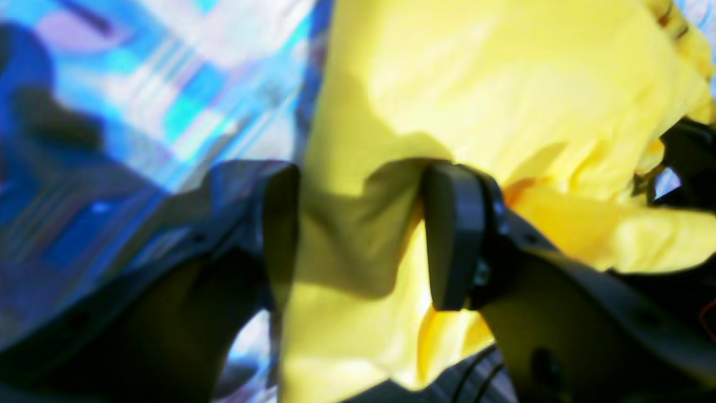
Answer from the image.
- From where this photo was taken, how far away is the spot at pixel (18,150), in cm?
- About 7.3 cm
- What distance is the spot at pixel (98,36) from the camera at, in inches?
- About 2.9 in
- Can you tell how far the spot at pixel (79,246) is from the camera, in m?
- About 0.087 m
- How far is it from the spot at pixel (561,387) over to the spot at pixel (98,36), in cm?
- About 11.9 cm
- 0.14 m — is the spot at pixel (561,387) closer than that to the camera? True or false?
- True
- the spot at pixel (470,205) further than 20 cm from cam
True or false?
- False
